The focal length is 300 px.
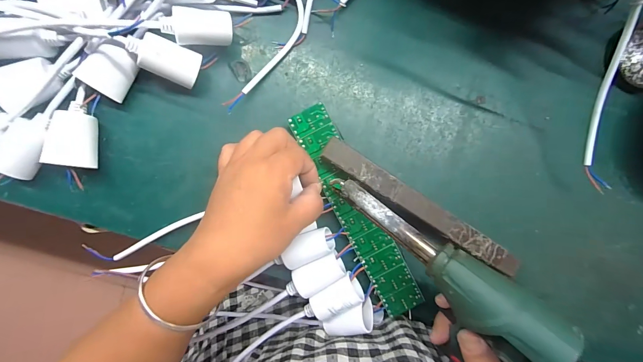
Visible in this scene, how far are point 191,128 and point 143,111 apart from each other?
4.4cm

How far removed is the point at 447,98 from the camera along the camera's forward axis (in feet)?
0.980

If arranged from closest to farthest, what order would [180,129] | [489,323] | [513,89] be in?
[489,323] → [180,129] → [513,89]

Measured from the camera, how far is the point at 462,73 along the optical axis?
0.299m

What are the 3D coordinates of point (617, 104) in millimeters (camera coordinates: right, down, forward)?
(310, -80, 315)

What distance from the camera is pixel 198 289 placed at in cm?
19.9

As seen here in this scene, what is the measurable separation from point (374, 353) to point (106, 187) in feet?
0.881

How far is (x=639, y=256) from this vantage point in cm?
31.1

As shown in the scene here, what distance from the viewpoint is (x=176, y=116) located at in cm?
26.8

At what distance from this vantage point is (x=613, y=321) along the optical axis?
30.9 cm

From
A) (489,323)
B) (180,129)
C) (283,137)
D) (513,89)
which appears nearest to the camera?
(489,323)

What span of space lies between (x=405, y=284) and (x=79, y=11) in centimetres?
34.9

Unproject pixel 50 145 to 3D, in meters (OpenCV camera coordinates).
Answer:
(-0.212, -0.028, 0.236)

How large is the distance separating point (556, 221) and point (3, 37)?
50.3cm

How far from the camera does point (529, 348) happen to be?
0.551ft

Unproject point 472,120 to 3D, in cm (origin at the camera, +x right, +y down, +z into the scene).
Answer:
(15.0, -6.0, 29.9)

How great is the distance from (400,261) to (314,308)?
8.8cm

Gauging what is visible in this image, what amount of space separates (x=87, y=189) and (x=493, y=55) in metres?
0.402

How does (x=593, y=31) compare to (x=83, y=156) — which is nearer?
(x=83, y=156)

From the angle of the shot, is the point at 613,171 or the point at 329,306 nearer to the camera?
the point at 329,306

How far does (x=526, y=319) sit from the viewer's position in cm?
17.2

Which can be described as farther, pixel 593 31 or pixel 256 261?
pixel 593 31

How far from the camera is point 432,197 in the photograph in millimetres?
297
